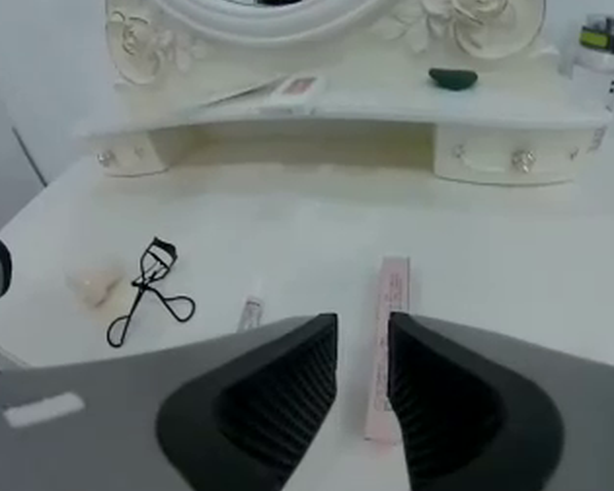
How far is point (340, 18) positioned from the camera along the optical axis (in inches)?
10.96

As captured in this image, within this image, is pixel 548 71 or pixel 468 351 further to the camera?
pixel 548 71

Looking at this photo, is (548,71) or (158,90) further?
(158,90)

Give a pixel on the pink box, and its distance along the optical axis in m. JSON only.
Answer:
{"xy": [392, 291], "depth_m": 0.209}

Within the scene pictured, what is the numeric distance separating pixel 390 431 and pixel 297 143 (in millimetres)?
366

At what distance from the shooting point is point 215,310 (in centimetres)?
25.1

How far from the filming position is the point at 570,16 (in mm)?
188

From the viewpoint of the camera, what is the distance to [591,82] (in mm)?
211

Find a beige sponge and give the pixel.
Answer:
[96,287]

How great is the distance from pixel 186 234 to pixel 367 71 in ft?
0.970

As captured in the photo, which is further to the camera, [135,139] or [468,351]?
[135,139]

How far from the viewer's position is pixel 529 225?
228mm

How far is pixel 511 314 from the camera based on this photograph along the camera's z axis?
18.6 centimetres

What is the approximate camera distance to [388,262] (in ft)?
0.730

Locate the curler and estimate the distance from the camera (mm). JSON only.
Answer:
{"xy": [153, 287], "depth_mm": 281}

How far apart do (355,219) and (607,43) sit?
35.9 centimetres

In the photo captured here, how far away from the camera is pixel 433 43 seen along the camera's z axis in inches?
10.74

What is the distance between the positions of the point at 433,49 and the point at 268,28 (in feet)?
0.706

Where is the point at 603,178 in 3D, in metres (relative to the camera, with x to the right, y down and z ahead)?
(0.341, -0.059, 0.231)

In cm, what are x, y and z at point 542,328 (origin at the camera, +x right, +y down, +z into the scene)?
(16.2, 6.9, 17.2)
